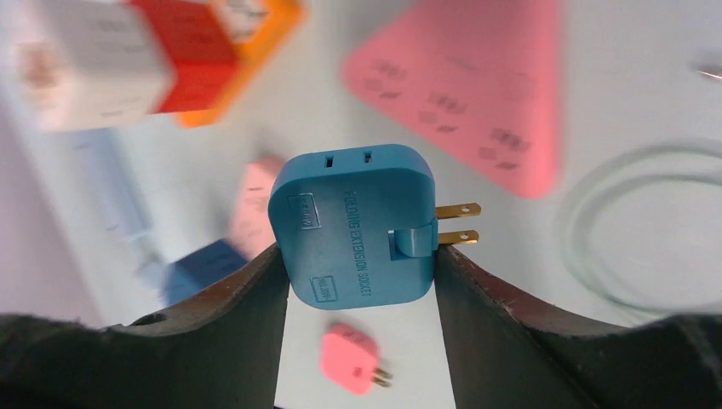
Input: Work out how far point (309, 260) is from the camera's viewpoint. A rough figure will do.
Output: 13 cm
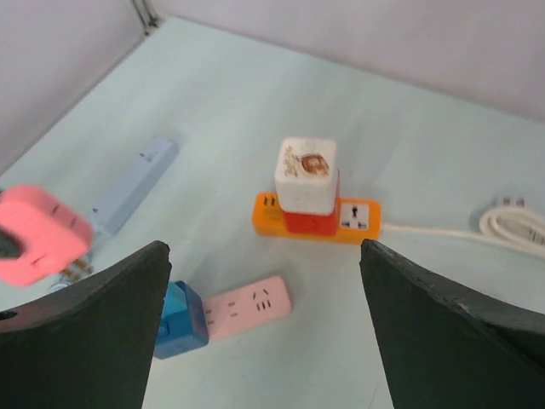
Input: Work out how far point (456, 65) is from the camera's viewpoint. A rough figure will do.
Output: 52 cm
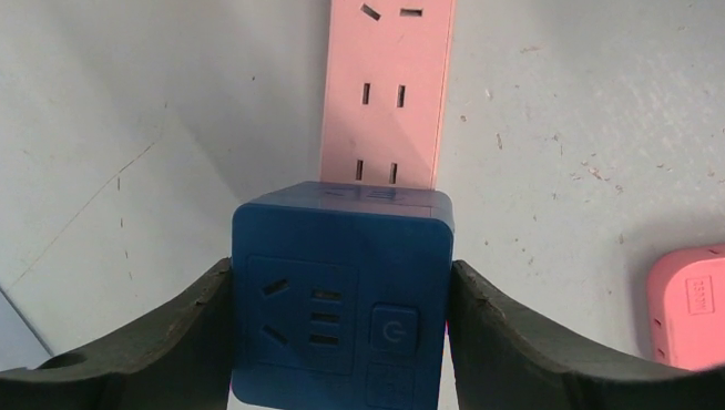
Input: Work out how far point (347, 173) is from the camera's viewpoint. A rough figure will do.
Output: 17 cm
